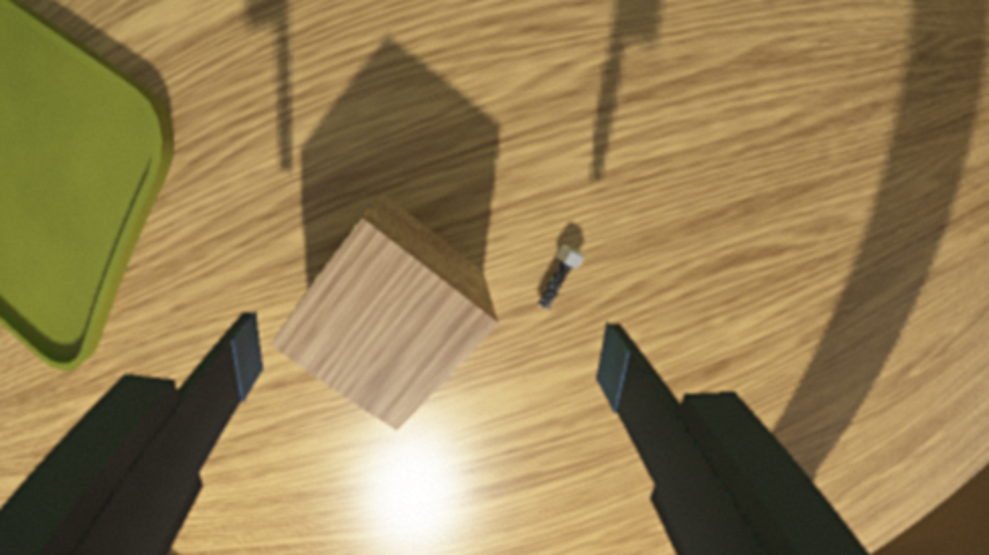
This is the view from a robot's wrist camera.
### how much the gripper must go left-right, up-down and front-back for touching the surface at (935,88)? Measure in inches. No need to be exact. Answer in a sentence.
Travel 11 inches right, 5 inches up and 2 inches forward.

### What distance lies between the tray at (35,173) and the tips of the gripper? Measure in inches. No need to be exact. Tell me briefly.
8 inches away.

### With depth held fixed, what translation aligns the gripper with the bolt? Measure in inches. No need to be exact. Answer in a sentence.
Go 2 inches right and 0 inches up.

